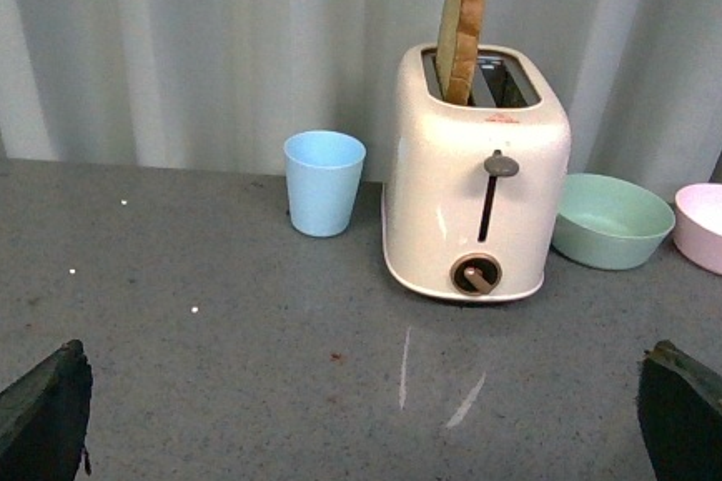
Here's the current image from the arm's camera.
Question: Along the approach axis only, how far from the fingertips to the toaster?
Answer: 37 centimeters

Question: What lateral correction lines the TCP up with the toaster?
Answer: right: 12 centimeters

